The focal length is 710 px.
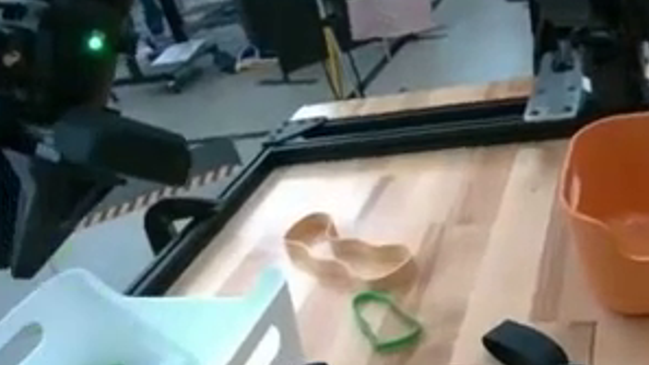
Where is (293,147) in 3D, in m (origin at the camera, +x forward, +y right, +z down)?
(0.793, -0.032, -0.036)

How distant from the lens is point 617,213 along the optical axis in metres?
0.505

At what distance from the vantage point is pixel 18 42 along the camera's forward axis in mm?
371

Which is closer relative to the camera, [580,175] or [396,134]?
[580,175]

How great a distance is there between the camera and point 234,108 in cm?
390.0

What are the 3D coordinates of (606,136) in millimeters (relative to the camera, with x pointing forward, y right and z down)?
(488, 197, -32)

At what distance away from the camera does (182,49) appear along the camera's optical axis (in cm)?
468.8

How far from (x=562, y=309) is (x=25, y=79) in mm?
339

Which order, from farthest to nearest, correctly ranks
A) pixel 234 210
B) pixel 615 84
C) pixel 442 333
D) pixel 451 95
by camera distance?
pixel 451 95
pixel 234 210
pixel 615 84
pixel 442 333

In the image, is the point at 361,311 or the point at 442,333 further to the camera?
the point at 361,311

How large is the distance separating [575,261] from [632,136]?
0.313ft

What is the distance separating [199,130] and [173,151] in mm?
3405

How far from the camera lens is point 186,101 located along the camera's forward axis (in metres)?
4.218

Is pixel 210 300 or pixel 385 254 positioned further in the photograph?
pixel 385 254

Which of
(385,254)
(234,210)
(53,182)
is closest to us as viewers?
(53,182)

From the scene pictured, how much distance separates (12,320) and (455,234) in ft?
1.077

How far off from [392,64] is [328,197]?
3.100m

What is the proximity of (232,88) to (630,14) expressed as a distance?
3.701 meters

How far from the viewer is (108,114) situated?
367 millimetres

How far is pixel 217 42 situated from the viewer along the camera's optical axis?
4.682 metres

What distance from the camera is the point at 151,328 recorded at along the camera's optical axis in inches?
19.72

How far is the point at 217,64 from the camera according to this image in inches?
183.17

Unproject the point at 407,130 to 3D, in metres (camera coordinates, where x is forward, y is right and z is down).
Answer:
(0.752, 0.088, -0.054)
